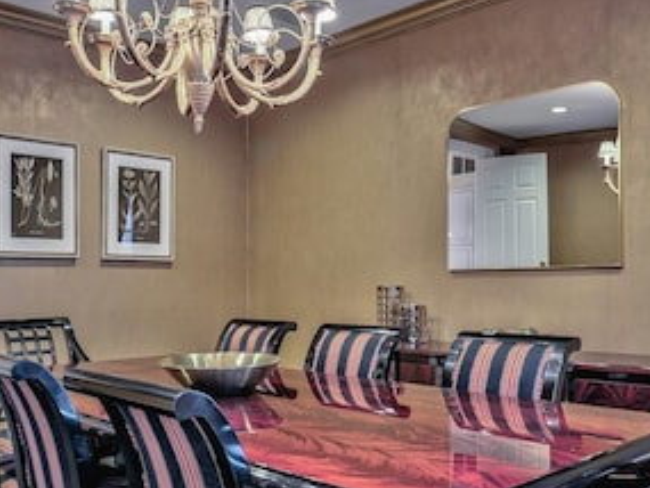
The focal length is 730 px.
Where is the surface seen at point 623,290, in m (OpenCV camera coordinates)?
(1.36, 0.23, 3.50)

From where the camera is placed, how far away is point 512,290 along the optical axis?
12.8 feet

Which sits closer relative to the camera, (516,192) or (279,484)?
(279,484)

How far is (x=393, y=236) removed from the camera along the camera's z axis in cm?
445

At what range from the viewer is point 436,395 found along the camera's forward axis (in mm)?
2443

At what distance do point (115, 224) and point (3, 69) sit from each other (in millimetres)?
1103

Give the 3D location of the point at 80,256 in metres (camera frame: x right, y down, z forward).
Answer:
(-1.51, 0.08, 4.38)

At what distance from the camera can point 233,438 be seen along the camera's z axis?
122 cm

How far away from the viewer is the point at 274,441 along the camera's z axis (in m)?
1.70

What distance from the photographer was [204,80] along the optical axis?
249 centimetres

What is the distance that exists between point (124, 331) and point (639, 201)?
3000 millimetres

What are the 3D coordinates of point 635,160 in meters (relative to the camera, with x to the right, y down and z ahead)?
(1.39, -0.37, 3.51)

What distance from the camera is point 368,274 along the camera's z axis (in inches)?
180

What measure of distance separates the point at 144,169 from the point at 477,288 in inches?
87.7

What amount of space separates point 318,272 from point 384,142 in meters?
0.94

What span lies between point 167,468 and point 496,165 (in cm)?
302

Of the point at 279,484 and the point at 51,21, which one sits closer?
the point at 279,484

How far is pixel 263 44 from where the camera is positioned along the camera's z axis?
2710mm

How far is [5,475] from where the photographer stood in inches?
89.3

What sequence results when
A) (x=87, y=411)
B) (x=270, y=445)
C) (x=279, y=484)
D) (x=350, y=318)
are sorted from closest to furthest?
(x=279, y=484) → (x=270, y=445) → (x=87, y=411) → (x=350, y=318)

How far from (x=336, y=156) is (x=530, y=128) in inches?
51.9

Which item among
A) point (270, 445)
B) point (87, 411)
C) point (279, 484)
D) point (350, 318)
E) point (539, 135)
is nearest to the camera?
point (279, 484)
